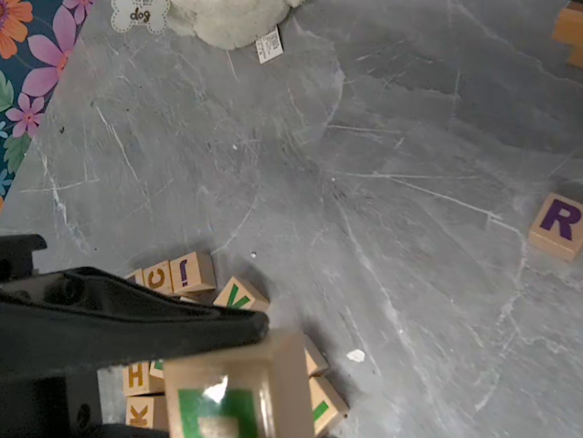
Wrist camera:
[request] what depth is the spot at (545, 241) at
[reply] 346 mm
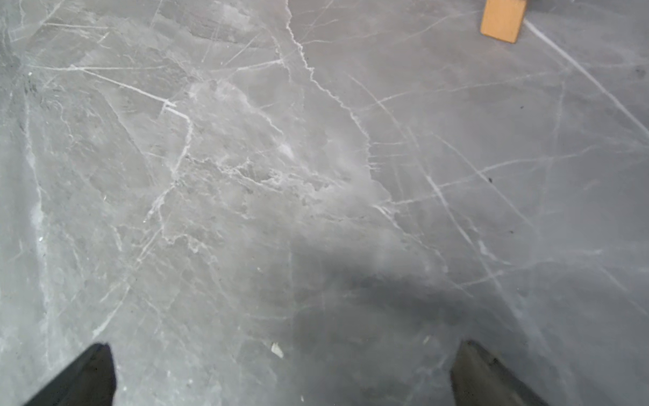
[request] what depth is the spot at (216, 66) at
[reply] 219 mm
